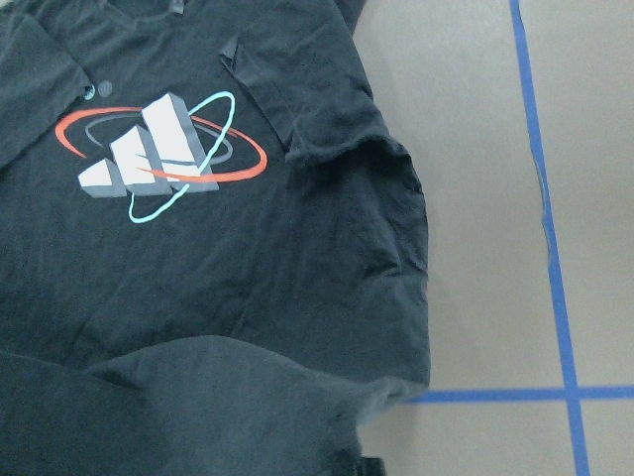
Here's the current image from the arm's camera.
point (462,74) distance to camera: 17.2 inches
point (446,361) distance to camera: 15.4 inches
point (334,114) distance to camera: 17.7 inches
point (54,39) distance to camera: 21.3 inches
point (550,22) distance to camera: 16.8 inches
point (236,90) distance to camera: 19.0 inches
